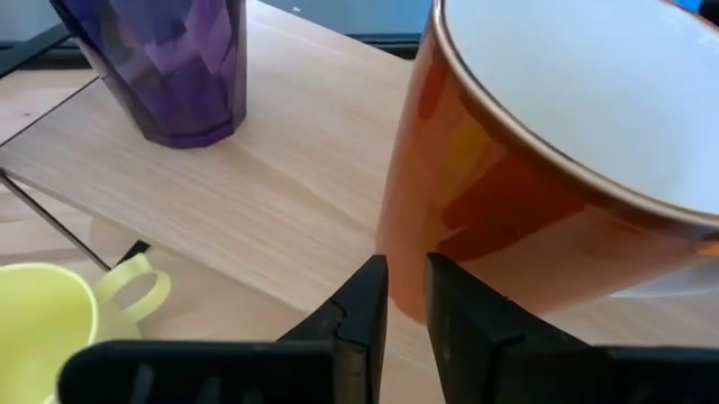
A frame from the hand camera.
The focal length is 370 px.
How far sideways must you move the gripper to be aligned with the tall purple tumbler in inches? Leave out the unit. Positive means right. -3.5
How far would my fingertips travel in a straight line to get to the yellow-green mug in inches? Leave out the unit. 9.3
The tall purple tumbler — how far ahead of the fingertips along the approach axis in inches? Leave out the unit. 2.3
